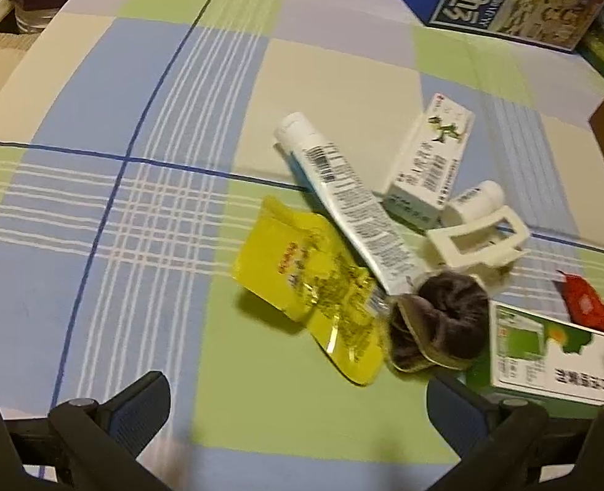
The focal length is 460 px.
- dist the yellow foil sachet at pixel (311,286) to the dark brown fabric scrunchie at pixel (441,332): 73 millimetres
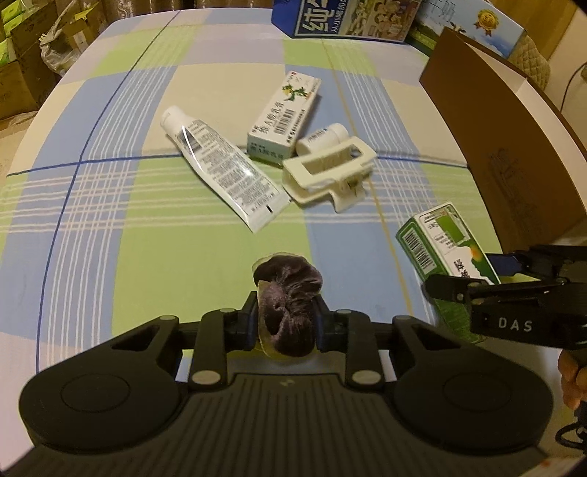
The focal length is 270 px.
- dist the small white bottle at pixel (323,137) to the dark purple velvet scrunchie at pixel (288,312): 161 millimetres
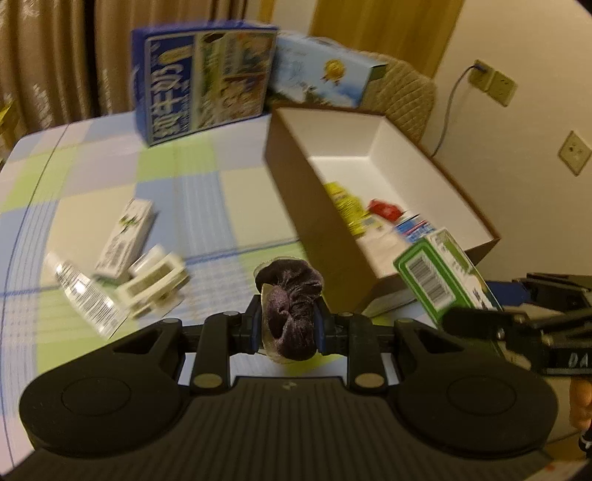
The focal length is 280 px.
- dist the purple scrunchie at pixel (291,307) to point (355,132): 475 millimetres
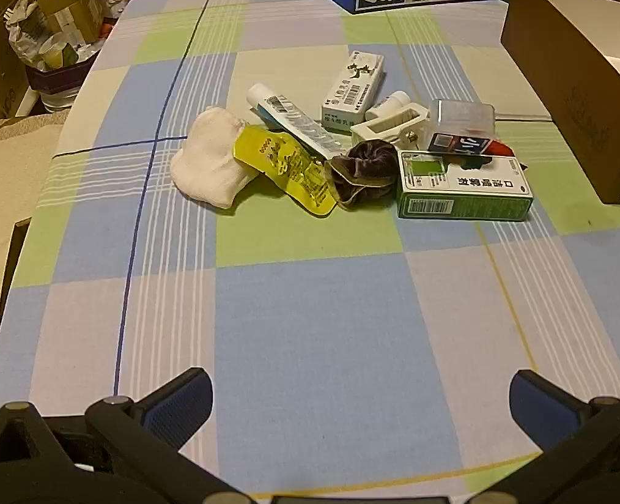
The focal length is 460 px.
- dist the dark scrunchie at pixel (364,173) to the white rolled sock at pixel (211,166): 130 millimetres
